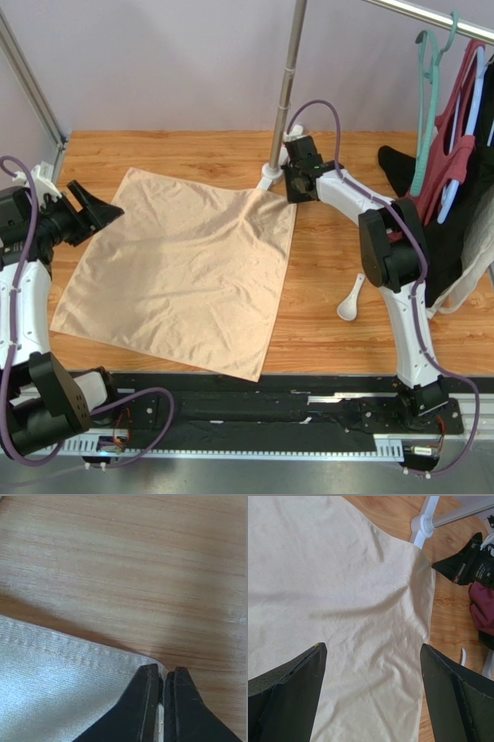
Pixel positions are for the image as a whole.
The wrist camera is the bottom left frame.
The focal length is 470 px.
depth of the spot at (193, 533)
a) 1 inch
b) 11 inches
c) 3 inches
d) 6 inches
d) 6 inches
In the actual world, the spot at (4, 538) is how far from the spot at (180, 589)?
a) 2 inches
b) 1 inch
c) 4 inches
a) 2 inches
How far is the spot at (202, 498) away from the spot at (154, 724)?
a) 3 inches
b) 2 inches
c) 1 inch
a) 3 inches
